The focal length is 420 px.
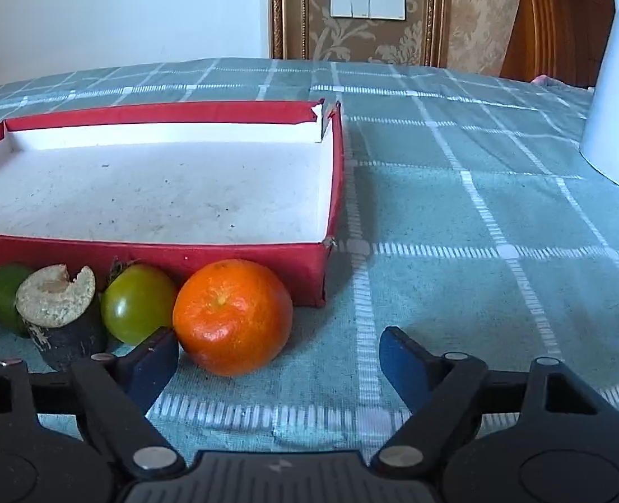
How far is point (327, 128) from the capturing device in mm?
327

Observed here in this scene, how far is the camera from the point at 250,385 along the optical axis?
0.511ft

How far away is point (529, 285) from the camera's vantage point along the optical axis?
8.02 inches

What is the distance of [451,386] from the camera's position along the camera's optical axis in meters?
0.080

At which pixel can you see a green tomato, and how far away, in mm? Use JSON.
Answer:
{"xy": [138, 304], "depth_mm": 151}

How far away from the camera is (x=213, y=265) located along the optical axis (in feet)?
0.505

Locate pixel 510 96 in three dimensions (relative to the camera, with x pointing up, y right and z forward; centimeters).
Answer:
(21.8, 29.2, 52.4)

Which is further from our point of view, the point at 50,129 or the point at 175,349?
the point at 50,129

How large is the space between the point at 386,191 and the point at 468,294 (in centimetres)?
10.4

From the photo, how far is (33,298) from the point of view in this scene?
0.137 metres

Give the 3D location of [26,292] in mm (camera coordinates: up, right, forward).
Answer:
(-17, -112, 139)

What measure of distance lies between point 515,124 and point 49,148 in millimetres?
486

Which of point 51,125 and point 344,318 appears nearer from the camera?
point 344,318

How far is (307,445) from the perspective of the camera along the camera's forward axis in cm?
13.5

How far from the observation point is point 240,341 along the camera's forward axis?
141 mm

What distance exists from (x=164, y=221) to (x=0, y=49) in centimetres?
87.9

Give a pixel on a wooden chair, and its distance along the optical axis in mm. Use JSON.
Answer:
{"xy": [558, 12], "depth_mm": 812}

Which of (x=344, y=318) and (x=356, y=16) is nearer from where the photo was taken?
(x=344, y=318)
